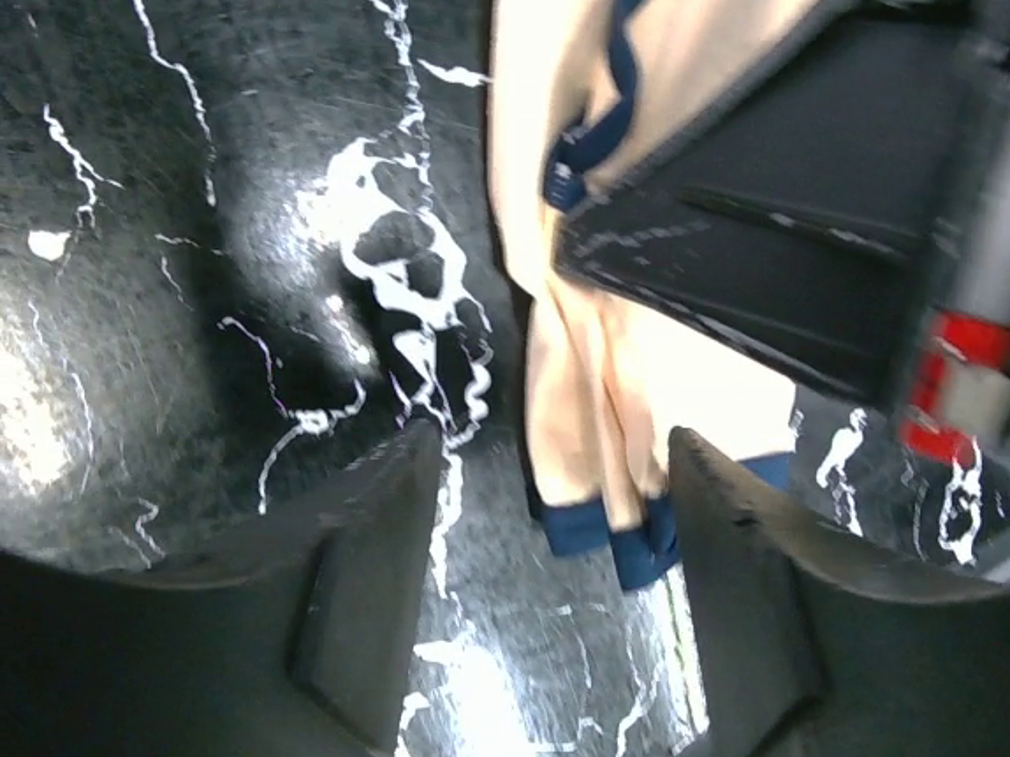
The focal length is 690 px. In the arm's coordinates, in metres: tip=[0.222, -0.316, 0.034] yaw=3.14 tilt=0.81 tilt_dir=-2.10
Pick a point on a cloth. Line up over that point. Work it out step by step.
Cloth: pixel (620, 375)
Spot straight below the gripper: (512, 417)
Error right in the picture: about 0.026 m
Error up in the picture: about 0.009 m
Picture right, in the arm's axes = (cos(yaw), sin(yaw)) = (cos(3.14), sin(3.14)) = (-1.000, 0.002)
Picture up, in the arm's axes = (-sin(yaw), cos(yaw)) = (-0.002, -1.000)
Move = error right * picture right + error up * picture up = 0.026 * (-1.000, 0.002) + 0.009 * (-0.002, -1.000) = (-0.026, -0.009) m
New position = tip + move = (0.222, -0.316) + (-0.026, -0.009) = (0.196, -0.325) m
Length of the move = sqrt((-0.026)^2 + (-0.009)^2) = 0.028 m
Lined up before the move (within 0.02 m)? 0.028 >= 0.02, so no
